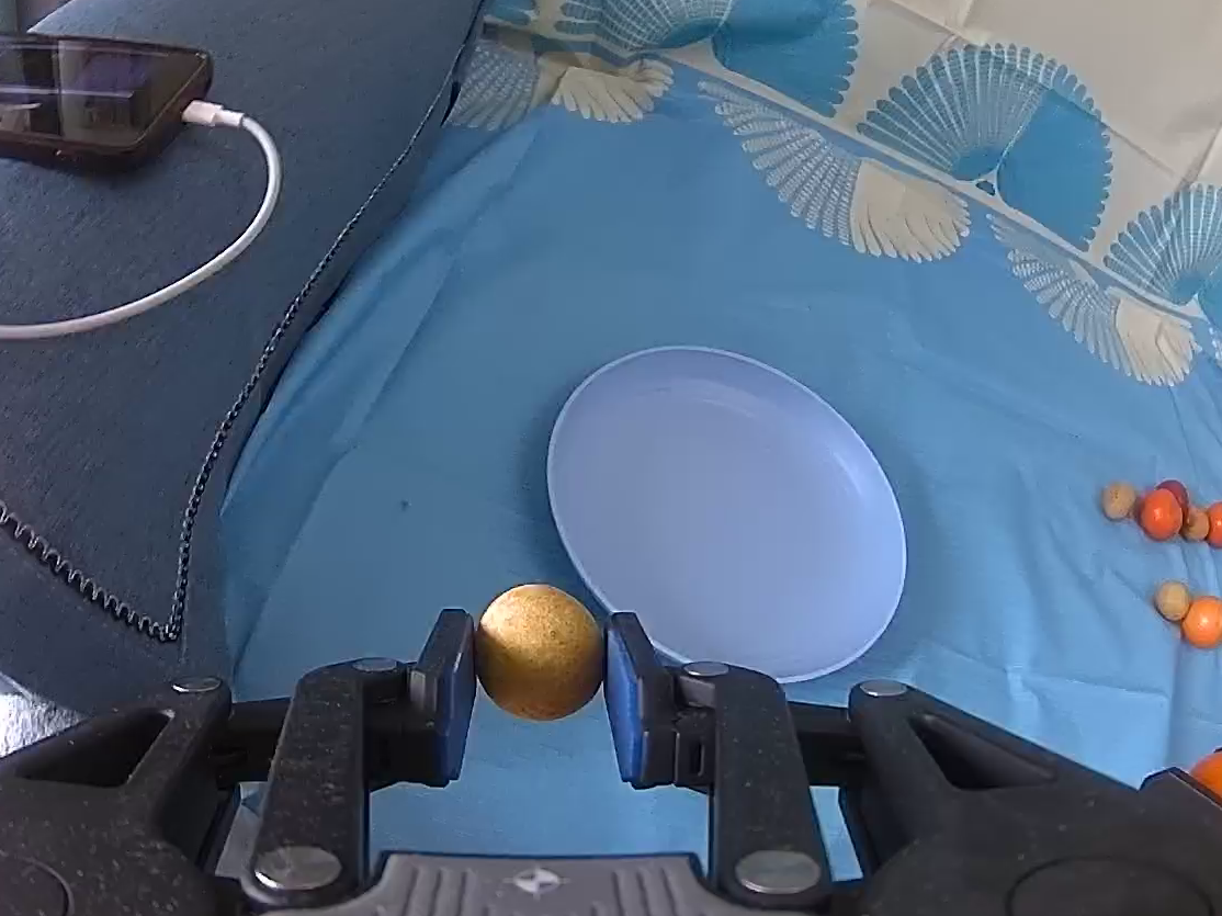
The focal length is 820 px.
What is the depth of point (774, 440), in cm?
44.8
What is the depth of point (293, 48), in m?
0.357
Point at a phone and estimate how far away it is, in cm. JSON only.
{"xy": [29, 100], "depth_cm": 25.1}
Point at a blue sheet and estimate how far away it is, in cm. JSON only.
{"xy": [456, 359], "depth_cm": 44.3}
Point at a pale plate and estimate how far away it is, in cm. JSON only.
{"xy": [850, 470], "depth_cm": 44.0}
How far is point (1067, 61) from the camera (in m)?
0.574
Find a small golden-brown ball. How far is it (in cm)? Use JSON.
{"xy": [539, 653], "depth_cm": 12.9}
